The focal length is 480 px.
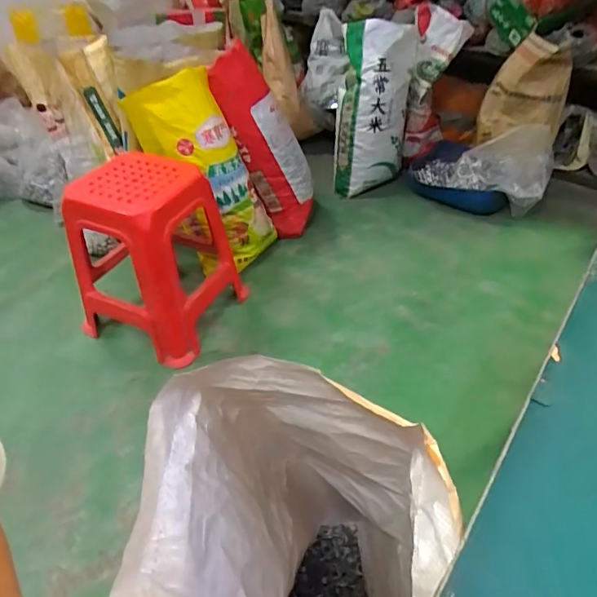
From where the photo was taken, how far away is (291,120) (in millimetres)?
2612

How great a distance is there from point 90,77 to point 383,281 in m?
1.535

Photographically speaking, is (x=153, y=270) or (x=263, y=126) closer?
(x=153, y=270)

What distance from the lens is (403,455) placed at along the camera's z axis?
1.793 feet

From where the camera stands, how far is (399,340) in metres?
1.518

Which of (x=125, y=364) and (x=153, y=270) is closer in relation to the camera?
(x=153, y=270)

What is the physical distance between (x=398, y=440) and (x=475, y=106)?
7.831 ft

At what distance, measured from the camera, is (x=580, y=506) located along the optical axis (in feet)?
1.340

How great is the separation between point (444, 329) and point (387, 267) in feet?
1.266

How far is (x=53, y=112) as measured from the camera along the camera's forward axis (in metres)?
1.911

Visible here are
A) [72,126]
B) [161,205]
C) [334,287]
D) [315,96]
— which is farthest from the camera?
[315,96]

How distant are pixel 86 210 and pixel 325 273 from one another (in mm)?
842

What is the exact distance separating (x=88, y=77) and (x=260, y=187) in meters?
0.953

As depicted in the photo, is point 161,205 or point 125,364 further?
point 125,364

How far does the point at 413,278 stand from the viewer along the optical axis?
5.782ft

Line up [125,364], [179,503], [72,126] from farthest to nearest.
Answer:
[72,126]
[125,364]
[179,503]

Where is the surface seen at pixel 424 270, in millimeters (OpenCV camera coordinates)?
(469, -105, 1797)

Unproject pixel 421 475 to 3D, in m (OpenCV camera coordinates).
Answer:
(0.123, 0.178, 0.483)

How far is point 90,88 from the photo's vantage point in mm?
2104

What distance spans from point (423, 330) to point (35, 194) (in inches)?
73.84

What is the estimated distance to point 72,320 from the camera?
1.600 meters

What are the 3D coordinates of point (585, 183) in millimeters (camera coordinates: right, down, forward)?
(1282, -511, 2153)

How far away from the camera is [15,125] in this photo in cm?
235.8
